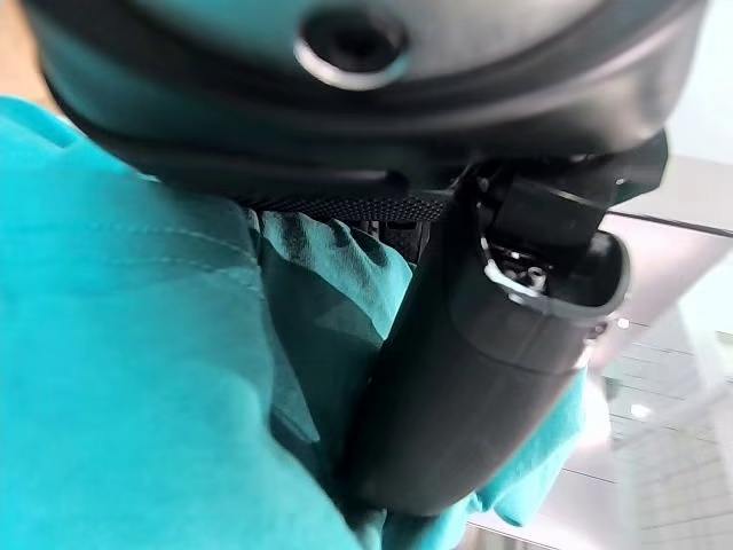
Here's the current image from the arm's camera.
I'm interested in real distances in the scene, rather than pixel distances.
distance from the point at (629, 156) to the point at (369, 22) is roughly 0.05 metres
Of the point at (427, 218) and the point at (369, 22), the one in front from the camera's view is the point at (369, 22).
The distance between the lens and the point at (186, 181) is 0.07 metres.
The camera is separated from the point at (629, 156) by 0.06 metres.
